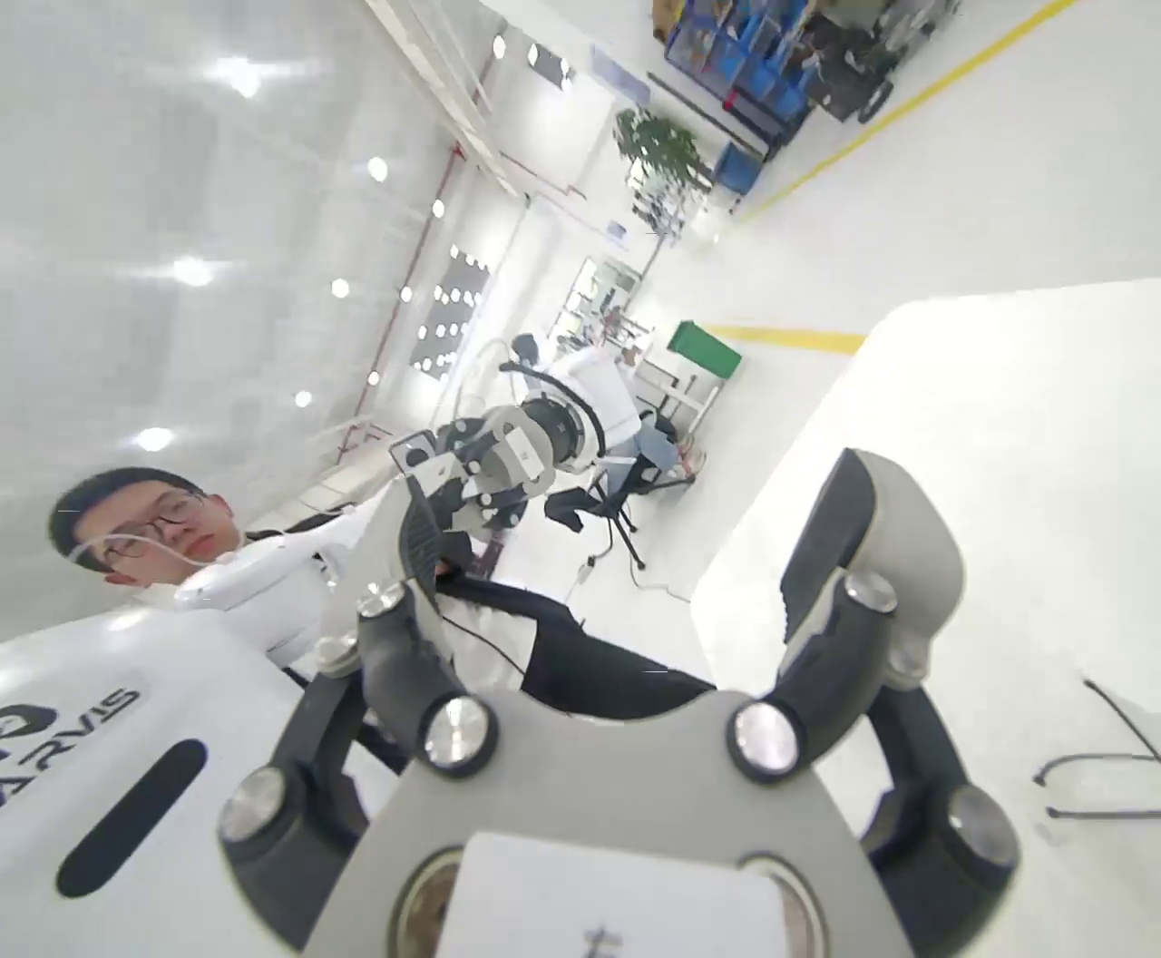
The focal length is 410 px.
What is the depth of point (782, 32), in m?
3.995
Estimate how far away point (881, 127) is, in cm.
261.7
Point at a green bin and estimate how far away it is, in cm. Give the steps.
Position in the image: (691, 340)
Edge pixels: (675, 332), (736, 367)
Apparent size = √((736 − 675)² + (367 − 332)²) = 70 px
Physical size ≈ 50.6 cm
Distance from the camera = focal length × physical size / apparent size = 410 × 50.6 / 70 = 296.4 cm
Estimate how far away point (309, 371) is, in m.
6.910
